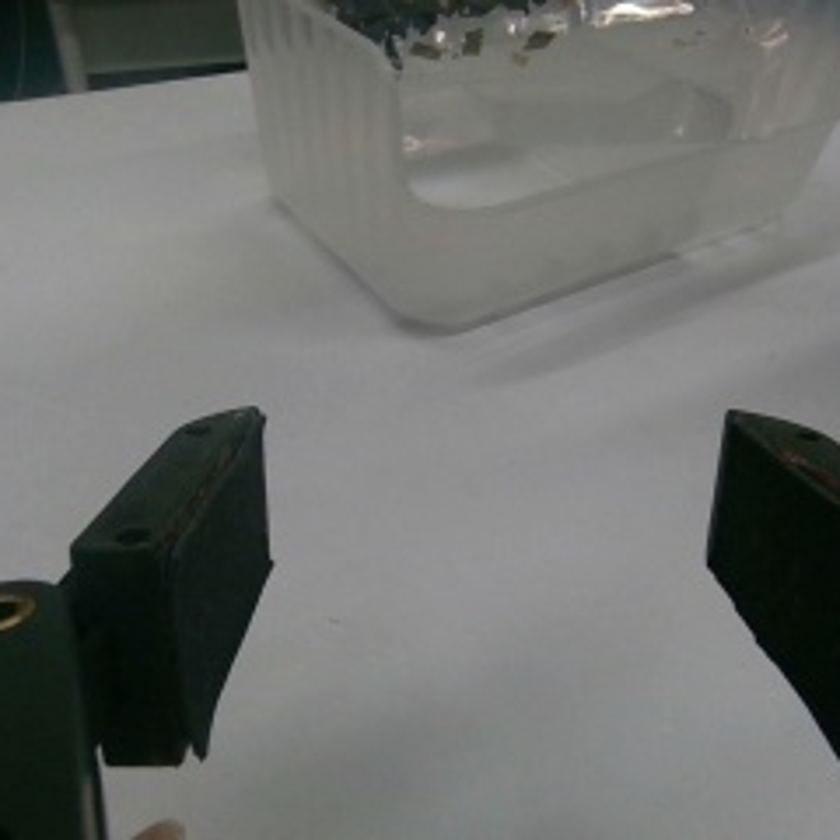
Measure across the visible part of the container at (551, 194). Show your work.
Real size ≈ 23.2 cm
Edge pixels: (264, 164), (813, 164)
Size in pixels = 813 − 264 = 549 px
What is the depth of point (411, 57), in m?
0.338
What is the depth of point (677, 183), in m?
0.278
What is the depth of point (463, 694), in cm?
17.5
